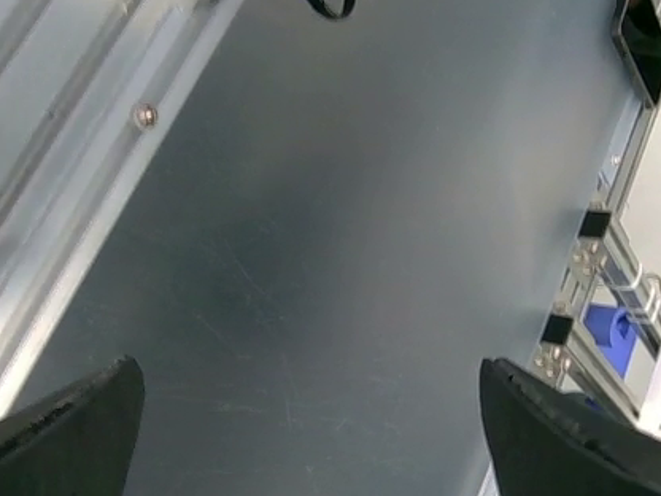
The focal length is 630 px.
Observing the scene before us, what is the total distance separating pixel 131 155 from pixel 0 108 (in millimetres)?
57

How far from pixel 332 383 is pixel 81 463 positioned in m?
0.295

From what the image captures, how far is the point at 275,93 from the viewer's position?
348 mm

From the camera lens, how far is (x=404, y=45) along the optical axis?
0.419 metres

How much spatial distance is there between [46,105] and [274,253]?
140mm

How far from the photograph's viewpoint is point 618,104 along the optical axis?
666 millimetres

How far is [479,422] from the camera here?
0.531m

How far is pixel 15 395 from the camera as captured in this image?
261mm

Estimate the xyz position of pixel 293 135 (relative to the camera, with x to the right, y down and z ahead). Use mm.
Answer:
(-21, -62, 359)

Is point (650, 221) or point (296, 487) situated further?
point (650, 221)

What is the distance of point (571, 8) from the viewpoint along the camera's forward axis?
1.875 feet

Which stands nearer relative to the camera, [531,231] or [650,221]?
[531,231]

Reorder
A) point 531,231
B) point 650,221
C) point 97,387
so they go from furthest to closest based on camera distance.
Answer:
point 650,221
point 531,231
point 97,387

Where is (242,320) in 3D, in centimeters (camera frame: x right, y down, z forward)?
(-4.8, 4.0, 34.3)

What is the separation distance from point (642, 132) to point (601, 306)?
0.671 feet

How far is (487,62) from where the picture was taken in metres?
0.488

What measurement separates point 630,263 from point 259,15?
508 millimetres

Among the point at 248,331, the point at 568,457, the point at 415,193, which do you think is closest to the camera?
the point at 568,457

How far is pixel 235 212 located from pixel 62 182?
0.302 feet

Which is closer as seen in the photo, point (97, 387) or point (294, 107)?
point (97, 387)

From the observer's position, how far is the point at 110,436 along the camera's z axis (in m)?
0.126

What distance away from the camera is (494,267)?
525 mm

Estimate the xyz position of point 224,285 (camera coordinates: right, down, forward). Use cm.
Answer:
(-5.6, 2.0, 33.4)
